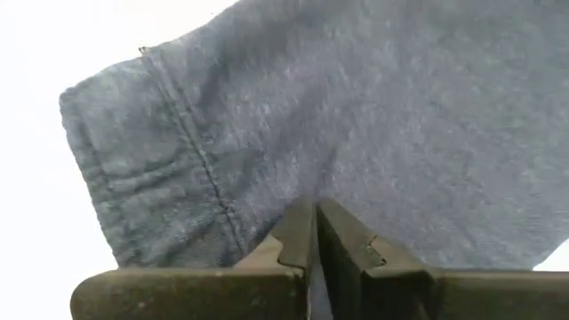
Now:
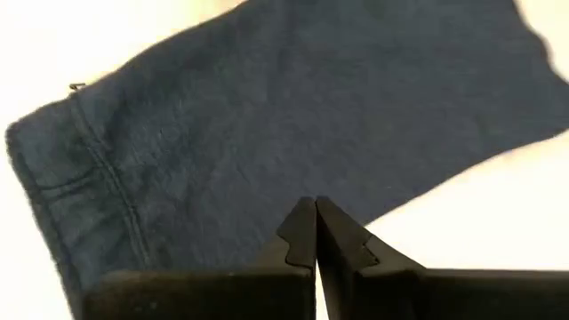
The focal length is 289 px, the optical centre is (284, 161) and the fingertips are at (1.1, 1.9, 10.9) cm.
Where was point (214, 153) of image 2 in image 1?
[334, 135]
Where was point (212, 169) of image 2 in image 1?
[332, 158]
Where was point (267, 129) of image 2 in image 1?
[400, 104]
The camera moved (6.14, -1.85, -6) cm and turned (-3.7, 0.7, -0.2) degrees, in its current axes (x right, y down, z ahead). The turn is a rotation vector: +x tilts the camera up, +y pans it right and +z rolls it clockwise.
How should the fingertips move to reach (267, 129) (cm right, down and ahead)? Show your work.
Match in image 1: (400, 104)
Lens distortion: small
Corrected for the turn = (400, 104) rotated by (3.7, -0.7, 0.2) degrees = (398, 85)
Shift in x = 398 − 267 = 131 px
Pixels from centre = 398 − 284 = 114 px
Depth = (focal length × move right − pixels from centre × move ahead) / shift = (289 × 6.14 − 114 × (-6)) / 131 = (1774.46 − (-684)) / 131 = 2458.46 / 131 = 18.8 cm
Right of the camera = (x − centre x) × depth / focal length = (267 − 284) × 18.8 / 289 = -1.1 cm
Down from the camera = (y − centre y) × depth / focal length = (129 − 161) × 18.8 / 289 = -2.1 cm
Offset = (right, down, depth) − fingertips = (-1.1, -2.1, 18.8) − (1.1, 1.9, 10.9) = (-2.2, -4.0, 7.9) cm
Between the fingers? no
